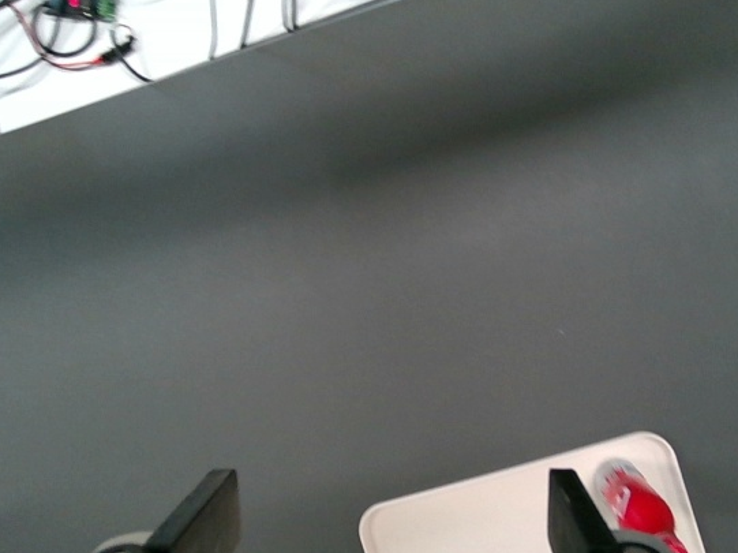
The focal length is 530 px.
Q: Gripper needs to face the bottle. What's the shift across and up/down? I need it in cm. No need to be exact.
A: Go 22 cm right and 19 cm down.
Q: How much more forward travel do the fingers need to be level with the bottle? I need it in cm. No need to be exact.
A: Something like 34 cm.
